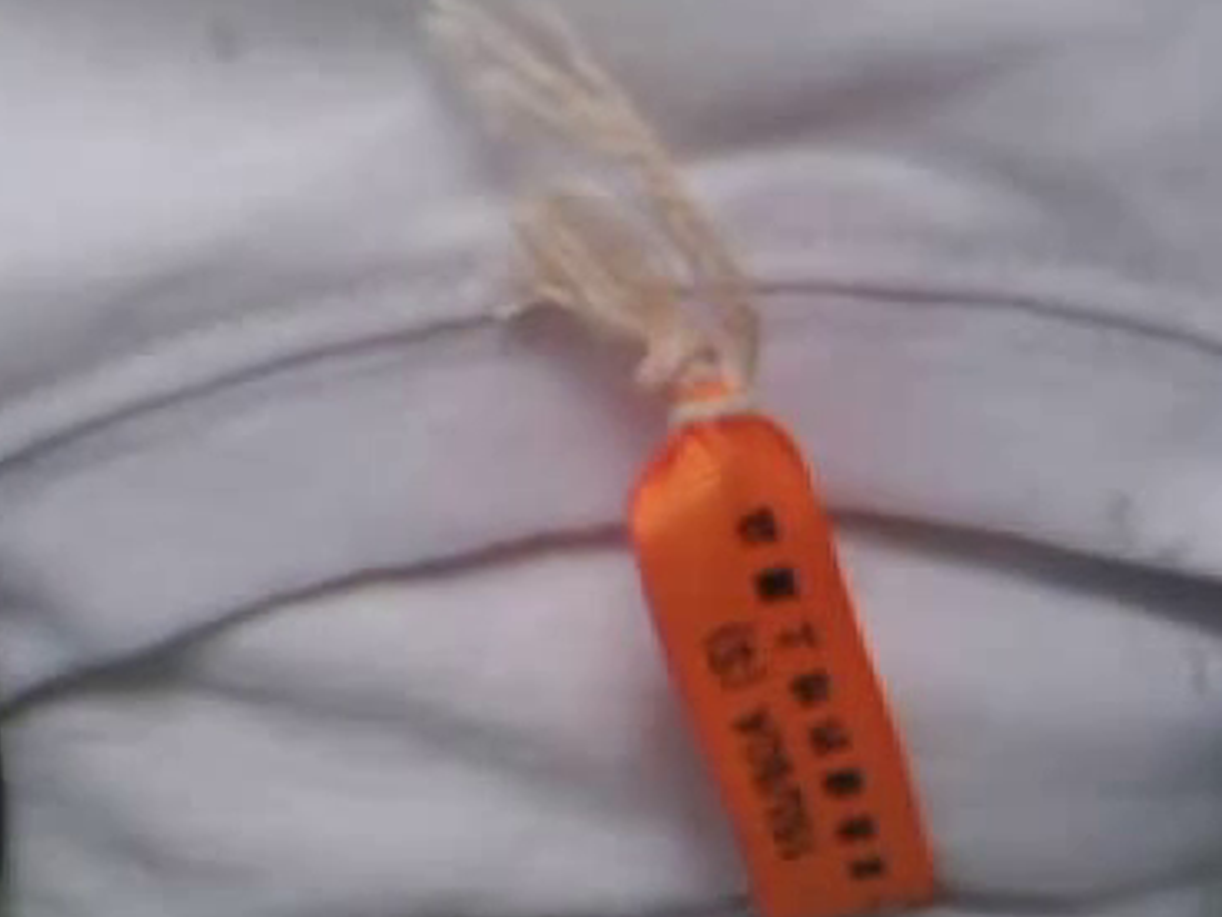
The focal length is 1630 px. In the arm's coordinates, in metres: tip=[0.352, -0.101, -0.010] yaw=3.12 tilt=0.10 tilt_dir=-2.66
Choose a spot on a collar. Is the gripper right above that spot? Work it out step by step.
Collar: pixel (380, 456)
Going straight down, the gripper lands at: (622, 675)
Offset right in the image ≈ -0.017 m
Offset up in the image ≈ 0.018 m
Image right, in the arm's axes = (cos(yaw), sin(yaw)) = (cos(3.12), sin(3.12)) = (-1.000, 0.022)
Image up, in the arm's axes = (-sin(yaw), cos(yaw)) = (-0.022, -1.000)
Move = offset right × image right + offset up × image up = -0.017 × (-1.000, 0.022) + 0.018 × (-0.022, -1.000) = (0.017, -0.018) m
New position = tip + move = (0.352, -0.101) + (0.017, -0.018) = (0.369, -0.119) m
Distance to move = √(0.017² + (-0.018)²) = 0.025 m
Lined up (within 0.02 m)? 0.025 ≥ 0.02, so no
